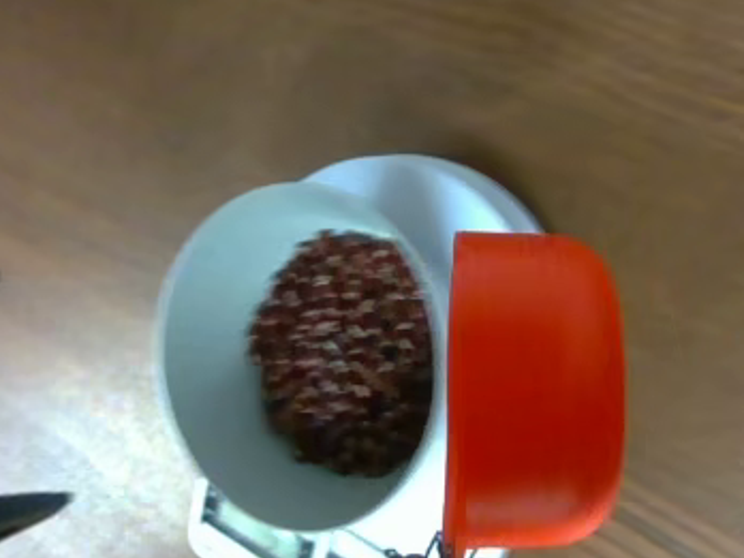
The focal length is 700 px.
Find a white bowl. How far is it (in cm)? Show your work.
Pixel: (291, 492)
Opposite edges: (302, 184), (302, 531)
Size in the image = 531 - 184 = 347 px
Actual size ≈ 12.0 cm
Depth = focal length * actual size / size in the image = 700 * 12.0 / 347 = 24.2 cm
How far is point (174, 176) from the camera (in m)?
0.366
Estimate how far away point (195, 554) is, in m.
0.373
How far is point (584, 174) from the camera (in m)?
0.277
